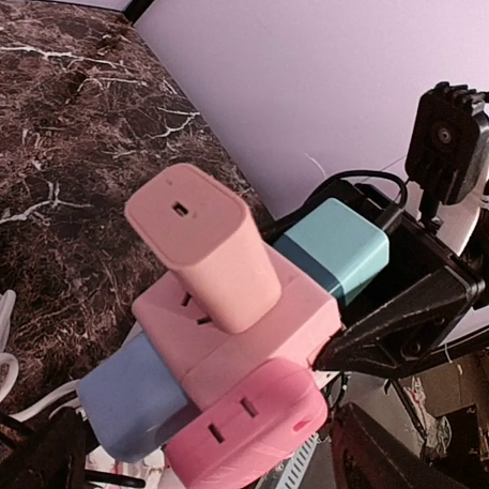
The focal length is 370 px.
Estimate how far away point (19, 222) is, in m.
0.321
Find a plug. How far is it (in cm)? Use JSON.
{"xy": [198, 227], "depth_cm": 9.8}
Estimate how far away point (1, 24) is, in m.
0.413
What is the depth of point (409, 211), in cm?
18.8
